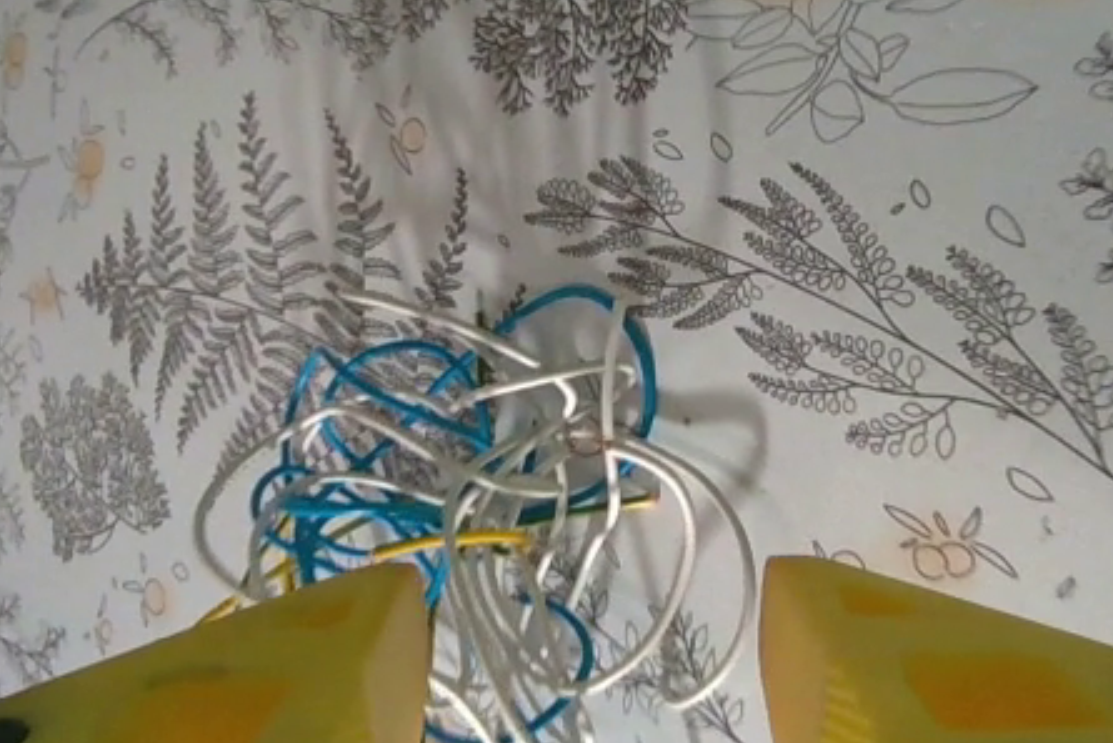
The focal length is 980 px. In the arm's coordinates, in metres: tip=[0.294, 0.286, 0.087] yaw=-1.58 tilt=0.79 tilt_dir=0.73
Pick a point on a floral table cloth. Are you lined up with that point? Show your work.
Floral table cloth: at (884, 6)
Going straight down, the gripper lands at: (847, 504)
Offset right in the picture ≈ 0.010 m
Offset up in the picture ≈ 0.077 m
Picture right, in the arm's axes = (cos(yaw), sin(yaw)) = (cos(-1.58), sin(-1.58)) = (-0.009, -1.000)
Picture up, in the arm's axes = (-sin(yaw), cos(yaw)) = (1.000, -0.009)
Move = offset right × picture right + offset up × picture up = 0.010 × (-0.009, -1.000) + 0.077 × (1.000, -0.009) = (0.077, -0.011) m
Target = tip + move = (0.294, 0.286) + (0.077, -0.011) = (0.371, 0.275) m
Distance to move = √(0.077² + (-0.011)²) = 0.078 m
Lined up (within 0.02 m)? 0.078 ≥ 0.02, so no
